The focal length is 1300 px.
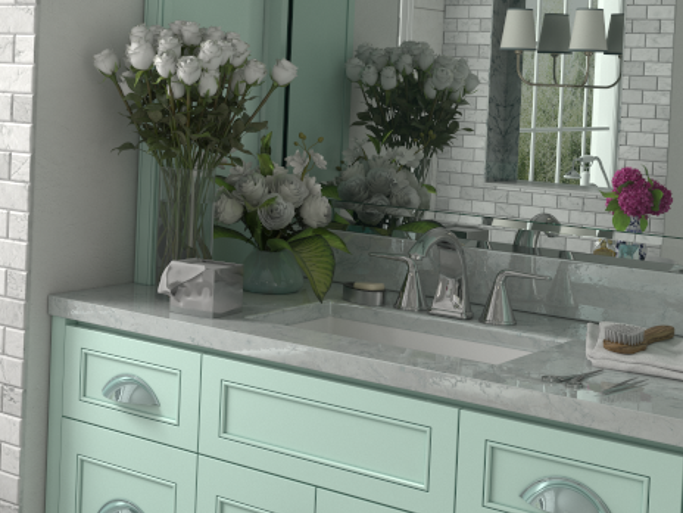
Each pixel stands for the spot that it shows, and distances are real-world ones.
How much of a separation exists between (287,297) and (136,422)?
1.63 feet

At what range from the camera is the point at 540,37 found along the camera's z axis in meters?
3.04

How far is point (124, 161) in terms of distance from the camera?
314 centimetres

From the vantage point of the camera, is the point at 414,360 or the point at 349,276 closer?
the point at 414,360

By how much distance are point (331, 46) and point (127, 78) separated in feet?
2.19

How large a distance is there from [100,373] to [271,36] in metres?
1.05

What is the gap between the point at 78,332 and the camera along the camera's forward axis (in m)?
2.94

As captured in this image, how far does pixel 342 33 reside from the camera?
3.34 metres

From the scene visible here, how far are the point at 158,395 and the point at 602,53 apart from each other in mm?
1244

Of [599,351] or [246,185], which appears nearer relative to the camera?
[599,351]

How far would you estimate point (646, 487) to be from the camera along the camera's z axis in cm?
225

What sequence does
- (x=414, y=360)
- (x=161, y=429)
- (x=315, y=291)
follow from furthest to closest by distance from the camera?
(x=315, y=291) → (x=161, y=429) → (x=414, y=360)

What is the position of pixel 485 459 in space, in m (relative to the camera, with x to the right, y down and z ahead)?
(0.25, 0.36, 2.41)

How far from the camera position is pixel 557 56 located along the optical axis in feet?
9.93

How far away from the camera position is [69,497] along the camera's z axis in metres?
3.00

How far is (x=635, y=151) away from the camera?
116 inches

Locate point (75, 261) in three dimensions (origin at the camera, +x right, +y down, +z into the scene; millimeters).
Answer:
(-624, 14, 3042)

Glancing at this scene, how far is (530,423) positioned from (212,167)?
101 cm

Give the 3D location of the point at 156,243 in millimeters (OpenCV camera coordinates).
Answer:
(-427, -28, 3009)

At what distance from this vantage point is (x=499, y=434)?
7.83 ft

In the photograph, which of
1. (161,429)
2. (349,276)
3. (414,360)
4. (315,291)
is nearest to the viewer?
(414,360)

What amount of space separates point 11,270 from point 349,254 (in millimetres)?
883

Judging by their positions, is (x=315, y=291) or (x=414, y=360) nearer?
(x=414, y=360)
